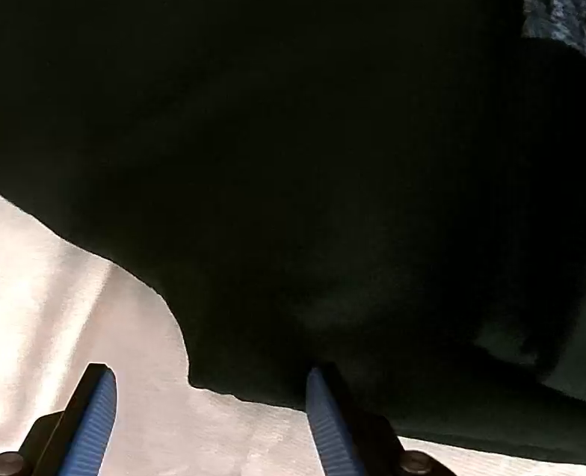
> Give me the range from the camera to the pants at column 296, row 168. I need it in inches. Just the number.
5.5
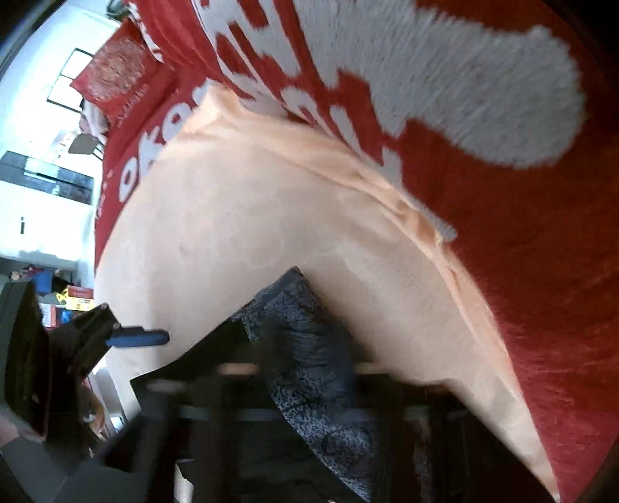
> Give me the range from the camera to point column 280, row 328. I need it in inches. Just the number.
4.8
